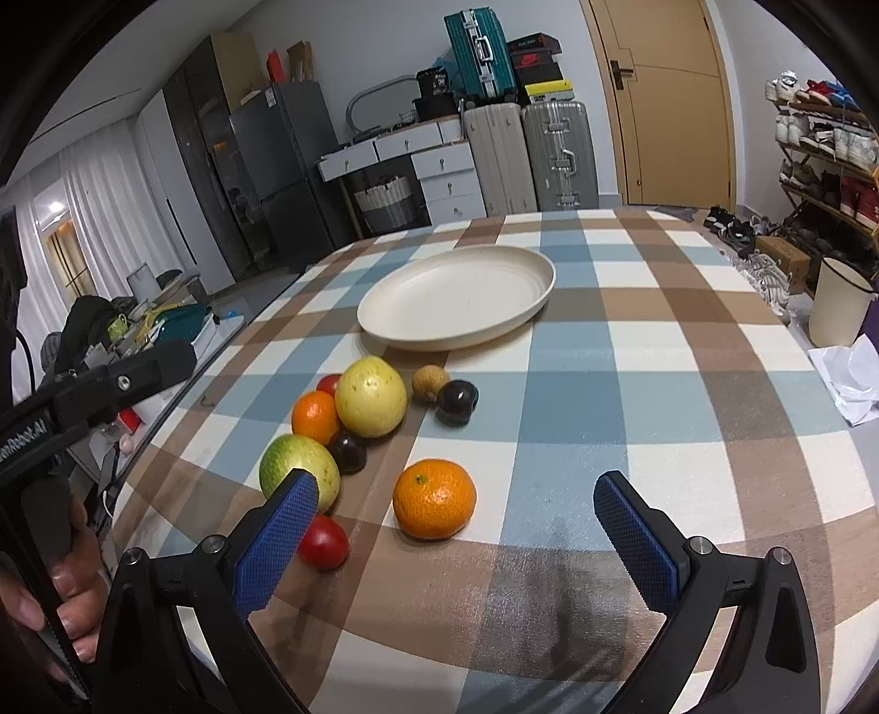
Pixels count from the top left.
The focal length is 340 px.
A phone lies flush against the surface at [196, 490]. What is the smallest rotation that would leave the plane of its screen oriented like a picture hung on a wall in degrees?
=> 90°
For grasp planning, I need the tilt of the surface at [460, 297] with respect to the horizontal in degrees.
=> 3°
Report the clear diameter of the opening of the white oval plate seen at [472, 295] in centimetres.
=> 19 centimeters
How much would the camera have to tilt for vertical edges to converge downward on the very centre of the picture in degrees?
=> 55°
